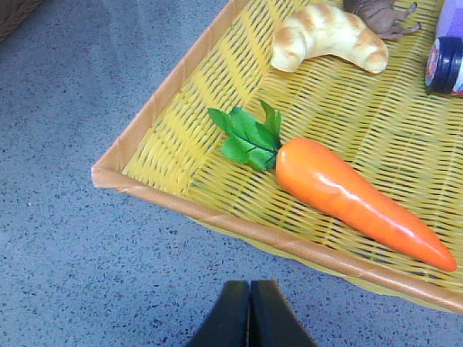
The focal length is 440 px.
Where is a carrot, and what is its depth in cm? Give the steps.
Position in the image: (312, 173)
Edges: (211, 108), (447, 250)
Size in the image = √((447 - 211)² + (250 - 108)²) = 275 px
Real size ≈ 18.8 cm
Distance from the camera = focal length × real size / size in the image = 440 × 18.8 / 275 = 30.1 cm
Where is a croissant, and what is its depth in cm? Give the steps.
Position in the image: (320, 29)
Edges: (273, 37), (380, 39)
Size in the image = √((380 - 273)² + (39 - 37)²) = 107 px
Real size ≈ 9.9 cm
Distance from the camera = focal length × real size / size in the image = 440 × 9.9 / 107 = 40.7 cm
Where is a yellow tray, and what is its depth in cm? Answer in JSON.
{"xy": [456, 159], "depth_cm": 35.6}
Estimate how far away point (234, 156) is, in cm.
32.5
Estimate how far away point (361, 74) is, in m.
0.408
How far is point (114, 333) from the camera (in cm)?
29.1
